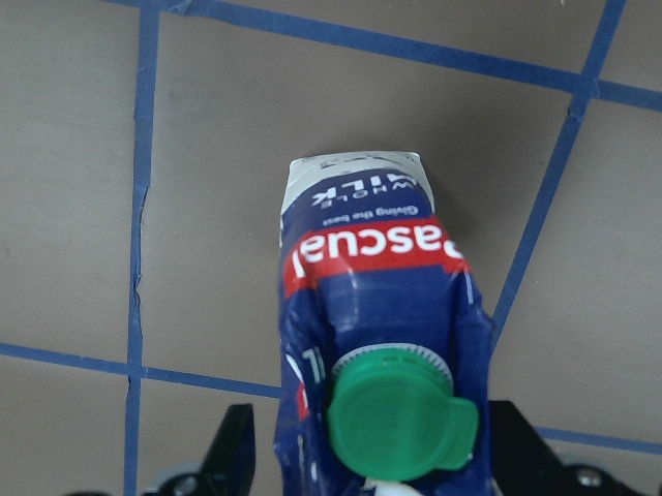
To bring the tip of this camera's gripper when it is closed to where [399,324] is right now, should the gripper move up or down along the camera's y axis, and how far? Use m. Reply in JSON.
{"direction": "up", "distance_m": 0.039}

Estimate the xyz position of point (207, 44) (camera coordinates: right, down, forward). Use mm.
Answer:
(-67, -108, 256)

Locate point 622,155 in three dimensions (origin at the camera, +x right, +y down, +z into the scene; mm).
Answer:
(166, -53, 276)

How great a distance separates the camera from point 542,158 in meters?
0.277

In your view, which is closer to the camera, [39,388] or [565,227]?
[565,227]

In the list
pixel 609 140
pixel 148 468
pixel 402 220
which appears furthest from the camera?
pixel 148 468

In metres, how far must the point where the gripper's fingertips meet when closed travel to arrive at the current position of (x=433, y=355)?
0.053

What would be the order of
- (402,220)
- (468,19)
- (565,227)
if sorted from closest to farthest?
(402,220)
(468,19)
(565,227)

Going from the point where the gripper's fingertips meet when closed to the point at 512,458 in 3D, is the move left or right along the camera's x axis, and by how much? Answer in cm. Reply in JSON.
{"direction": "right", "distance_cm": 3.6}

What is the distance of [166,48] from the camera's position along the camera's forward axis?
0.842ft

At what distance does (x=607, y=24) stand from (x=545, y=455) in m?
0.233

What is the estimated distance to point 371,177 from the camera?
16.1 centimetres

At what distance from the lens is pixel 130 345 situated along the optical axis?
331 mm

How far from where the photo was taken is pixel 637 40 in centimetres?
25.2

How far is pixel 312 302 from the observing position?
0.396ft

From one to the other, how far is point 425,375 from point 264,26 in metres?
0.210

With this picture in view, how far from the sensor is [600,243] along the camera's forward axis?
0.298m

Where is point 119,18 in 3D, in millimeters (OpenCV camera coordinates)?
(-112, -121, 251)

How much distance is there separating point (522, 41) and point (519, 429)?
207mm

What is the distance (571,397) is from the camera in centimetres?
34.4

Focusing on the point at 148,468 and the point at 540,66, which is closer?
the point at 540,66

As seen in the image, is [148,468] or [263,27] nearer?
[263,27]

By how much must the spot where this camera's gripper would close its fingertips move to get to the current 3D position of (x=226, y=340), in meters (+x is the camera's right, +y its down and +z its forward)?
(-0.085, 0.006, 0.168)

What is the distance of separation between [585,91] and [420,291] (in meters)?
0.209

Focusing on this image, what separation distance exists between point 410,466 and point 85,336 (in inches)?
11.24

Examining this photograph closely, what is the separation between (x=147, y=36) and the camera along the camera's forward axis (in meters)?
0.255

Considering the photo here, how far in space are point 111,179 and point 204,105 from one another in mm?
73
